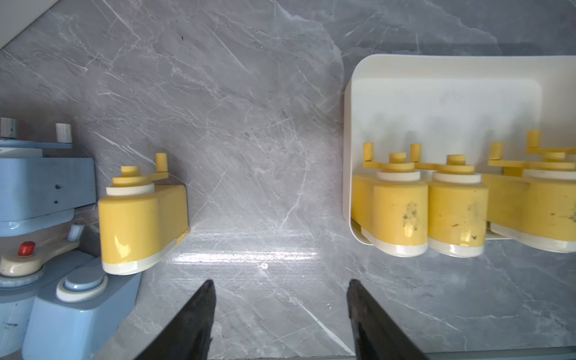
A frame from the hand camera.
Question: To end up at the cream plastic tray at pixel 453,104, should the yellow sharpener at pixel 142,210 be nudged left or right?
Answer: Right.

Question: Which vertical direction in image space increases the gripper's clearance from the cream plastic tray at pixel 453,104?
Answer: Down.

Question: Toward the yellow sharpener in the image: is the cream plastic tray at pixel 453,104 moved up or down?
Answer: Down.

